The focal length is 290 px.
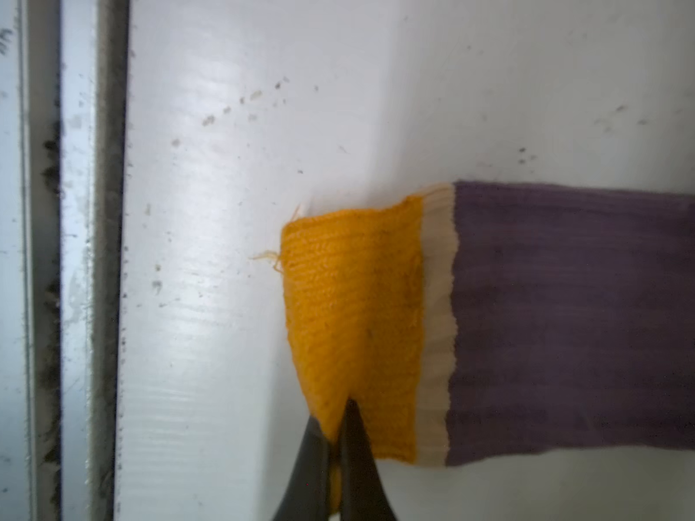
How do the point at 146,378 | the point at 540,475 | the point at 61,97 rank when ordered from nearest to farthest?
the point at 61,97 < the point at 146,378 < the point at 540,475

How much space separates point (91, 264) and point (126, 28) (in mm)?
64

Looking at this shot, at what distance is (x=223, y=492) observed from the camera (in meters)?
0.11

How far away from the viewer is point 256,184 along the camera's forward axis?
0.09m

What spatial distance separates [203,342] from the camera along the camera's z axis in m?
0.10

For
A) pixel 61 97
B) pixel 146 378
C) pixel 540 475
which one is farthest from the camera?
pixel 540 475

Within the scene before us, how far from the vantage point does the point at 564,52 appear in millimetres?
92

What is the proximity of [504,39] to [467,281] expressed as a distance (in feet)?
0.23

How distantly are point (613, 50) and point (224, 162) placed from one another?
0.13 metres

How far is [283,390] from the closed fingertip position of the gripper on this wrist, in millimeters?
19

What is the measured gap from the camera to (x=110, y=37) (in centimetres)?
7.5

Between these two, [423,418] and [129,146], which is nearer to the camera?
[129,146]

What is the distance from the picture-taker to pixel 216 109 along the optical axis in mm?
82

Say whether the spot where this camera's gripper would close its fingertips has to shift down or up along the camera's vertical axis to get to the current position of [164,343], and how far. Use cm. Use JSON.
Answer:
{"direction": "up", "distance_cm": 2.2}

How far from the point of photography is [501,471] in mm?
121

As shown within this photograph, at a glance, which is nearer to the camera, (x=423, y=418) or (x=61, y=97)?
(x=61, y=97)

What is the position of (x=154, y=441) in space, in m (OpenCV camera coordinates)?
(-0.068, 0.059, 0.100)

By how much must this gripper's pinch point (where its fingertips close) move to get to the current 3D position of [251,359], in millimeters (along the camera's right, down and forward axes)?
(-27, -16, 3)

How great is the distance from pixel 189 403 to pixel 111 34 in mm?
107

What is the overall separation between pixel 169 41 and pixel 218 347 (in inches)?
3.43

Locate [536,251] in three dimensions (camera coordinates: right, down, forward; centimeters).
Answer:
(6.2, -0.3, 10.0)

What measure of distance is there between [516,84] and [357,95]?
50mm

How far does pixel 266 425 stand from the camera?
105 mm

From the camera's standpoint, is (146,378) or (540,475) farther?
(540,475)

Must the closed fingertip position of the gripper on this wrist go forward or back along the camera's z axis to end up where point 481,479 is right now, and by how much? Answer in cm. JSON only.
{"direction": "forward", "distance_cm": 2.5}

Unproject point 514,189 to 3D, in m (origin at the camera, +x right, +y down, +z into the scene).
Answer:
(0.054, -0.021, 0.097)

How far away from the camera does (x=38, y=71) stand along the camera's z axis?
7.3 centimetres
